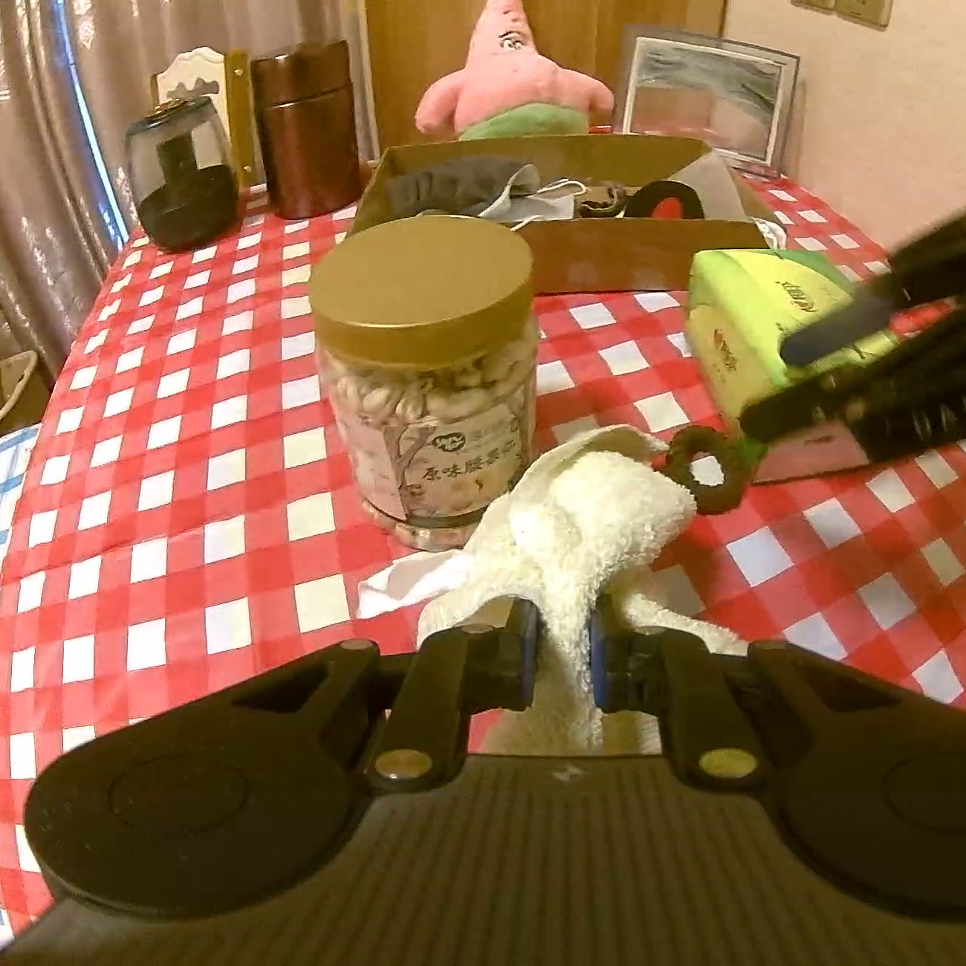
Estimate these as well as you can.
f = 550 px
Before the grasp: does the nut jar at [426, 327] fit within a 4.1 centimeters grip aperture?
Options: No | Yes
No
which one is more distant the cardboard box at [582, 253] or the nut jar at [426, 327]
Options: the cardboard box | the nut jar
the cardboard box
